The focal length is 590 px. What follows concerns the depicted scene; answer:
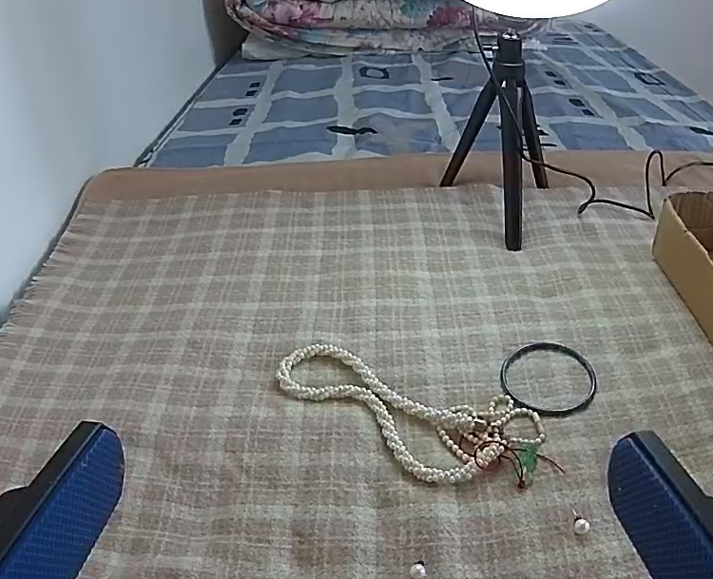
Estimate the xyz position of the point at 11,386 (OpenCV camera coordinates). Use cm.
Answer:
(-27.4, 8.0, 40.5)

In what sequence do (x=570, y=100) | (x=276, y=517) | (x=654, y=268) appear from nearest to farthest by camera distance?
1. (x=276, y=517)
2. (x=654, y=268)
3. (x=570, y=100)

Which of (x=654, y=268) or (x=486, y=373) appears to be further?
(x=654, y=268)

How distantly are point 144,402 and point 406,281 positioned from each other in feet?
0.78

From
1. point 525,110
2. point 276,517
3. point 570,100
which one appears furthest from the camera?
point 570,100

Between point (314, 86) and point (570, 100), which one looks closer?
point (570, 100)

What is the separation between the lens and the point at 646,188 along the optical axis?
0.63 meters

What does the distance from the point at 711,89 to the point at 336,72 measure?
1432 mm

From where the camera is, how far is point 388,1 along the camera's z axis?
1152mm

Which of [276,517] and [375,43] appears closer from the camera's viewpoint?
[276,517]

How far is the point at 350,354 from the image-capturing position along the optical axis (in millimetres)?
430

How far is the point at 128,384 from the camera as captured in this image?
0.41 metres

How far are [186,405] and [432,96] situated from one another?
737 millimetres

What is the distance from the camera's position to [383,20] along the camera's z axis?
1168 millimetres

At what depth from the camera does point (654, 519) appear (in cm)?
8.4

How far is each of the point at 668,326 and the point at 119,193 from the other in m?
0.60

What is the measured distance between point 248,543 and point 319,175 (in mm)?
461

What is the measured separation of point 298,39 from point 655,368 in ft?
3.44

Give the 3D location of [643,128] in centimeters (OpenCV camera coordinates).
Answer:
(45.4, -25.0, 82.4)

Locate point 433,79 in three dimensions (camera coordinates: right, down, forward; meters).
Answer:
(0.141, -0.387, 1.028)

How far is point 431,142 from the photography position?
2.581 feet

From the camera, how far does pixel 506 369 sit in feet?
1.35

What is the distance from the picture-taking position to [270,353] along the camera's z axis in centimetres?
44.0
